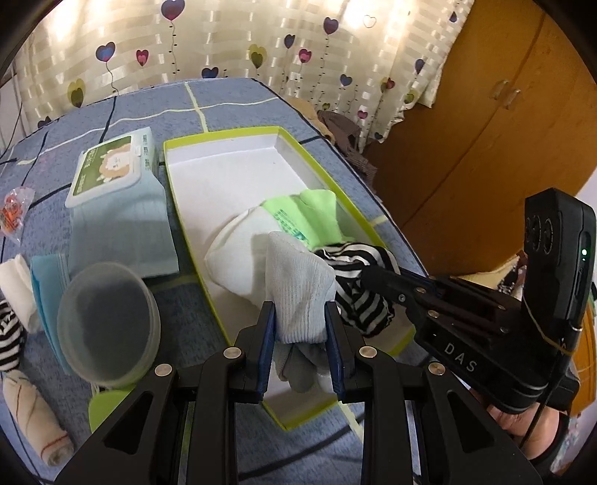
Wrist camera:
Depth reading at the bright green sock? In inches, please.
8.4

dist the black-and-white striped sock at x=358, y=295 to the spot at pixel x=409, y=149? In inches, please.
35.2

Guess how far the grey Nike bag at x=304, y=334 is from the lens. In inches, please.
no grey Nike bag in view

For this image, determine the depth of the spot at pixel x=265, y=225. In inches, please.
6.1

